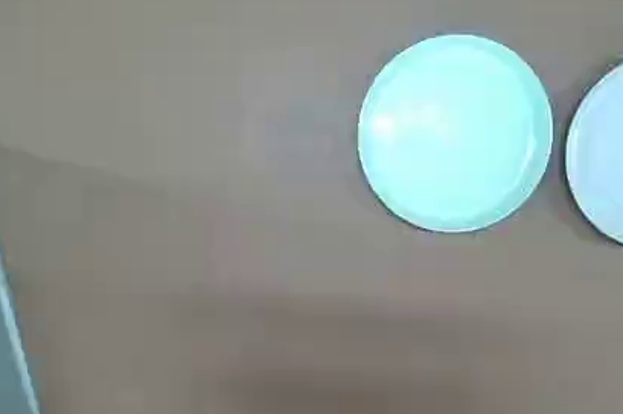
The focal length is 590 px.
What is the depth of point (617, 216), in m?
0.58
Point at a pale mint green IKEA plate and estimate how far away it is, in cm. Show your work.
Position in the image: (454, 124)
Edges: (455, 35), (455, 230)
Size in pixels = 230 - 35 = 195 px
True size ≈ 18.4 cm
Distance from the camera = focal length * true size / size in pixels = 590 * 18.4 / 195 = 55.7 cm
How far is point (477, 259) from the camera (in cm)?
59.0
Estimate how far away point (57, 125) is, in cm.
58.5
